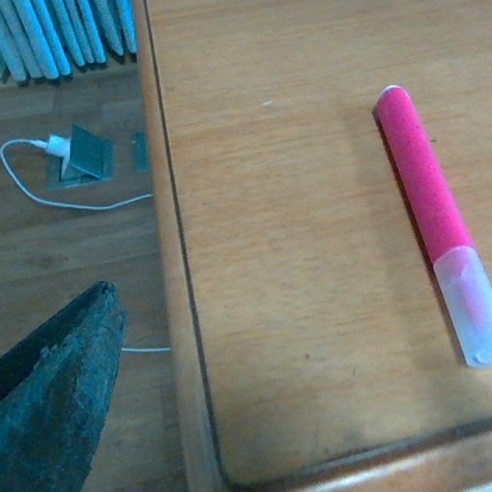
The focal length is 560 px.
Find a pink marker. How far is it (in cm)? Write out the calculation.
Pixel: (442, 221)
Opposite edges: (420, 235), (463, 219)
Size in pixels = √((463 − 420)² + (235 − 219)²) = 46 px
Actual size ≈ 1.6 cm
Distance = focal length × actual size ÷ size in pixels = 560 × 1.6 ÷ 46 = 19.5 cm
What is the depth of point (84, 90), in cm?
123.9
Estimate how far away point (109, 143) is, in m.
1.10
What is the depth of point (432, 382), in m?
0.17
